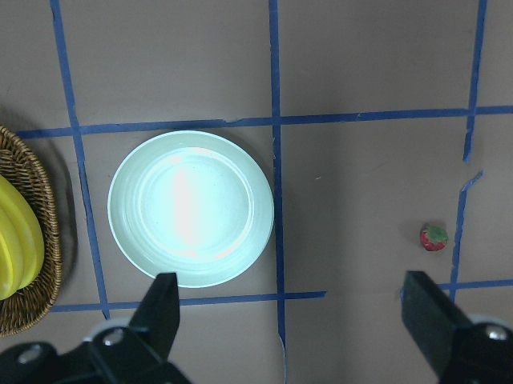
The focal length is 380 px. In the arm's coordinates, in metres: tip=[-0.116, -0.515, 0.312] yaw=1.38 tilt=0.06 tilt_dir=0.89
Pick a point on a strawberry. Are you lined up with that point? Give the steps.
Strawberry: at (434, 236)
Where the gripper would land: (264, 163)
Error right in the picture ≈ 0.213 m
Error up in the picture ≈ -0.097 m
Picture right, in the arm's axes = (cos(yaw), sin(yaw)) = (cos(1.38), sin(1.38)) = (0.190, 0.982)
Picture up, in the arm's axes = (-sin(yaw), cos(yaw)) = (-0.982, 0.190)
Move = error right · picture right + error up · picture up = 0.213 · (0.190, 0.982) + (-0.097) · (-0.982, 0.190) = (0.136, 0.191) m
Target = tip + move = (-0.116, -0.515) + (0.136, 0.191) = (0.020, -0.324) m
Length of the move = √(0.136² + 0.191²) = 0.234 m
Lined up (within 0.02 m)? 0.234 ≥ 0.02, so no
